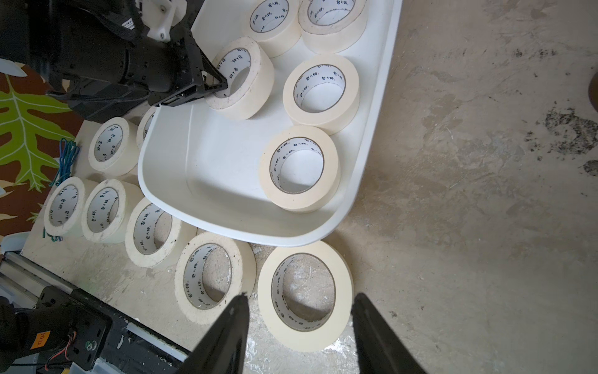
Operator: What is the remaining forward travel for the fingers to reach the tape roll at (304, 335)?
Robot: Close to 3.1 in.
Operator: which direction should the robot hand go, and how much, to face the tape roll at (304, 335) straight on
Robot: Correction is 0.2 in to the right and 6.3 in down.
